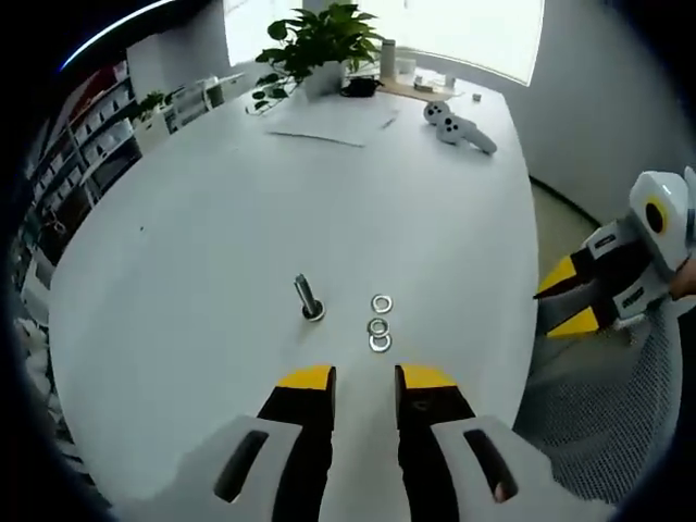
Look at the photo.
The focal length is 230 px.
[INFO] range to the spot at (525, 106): 1.209 metres
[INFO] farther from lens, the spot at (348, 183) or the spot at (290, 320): the spot at (348, 183)
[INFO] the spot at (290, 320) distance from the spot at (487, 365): 0.185 metres
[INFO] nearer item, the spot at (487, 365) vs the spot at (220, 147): the spot at (487, 365)
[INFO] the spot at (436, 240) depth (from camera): 0.251 metres
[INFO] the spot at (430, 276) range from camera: 0.225 metres
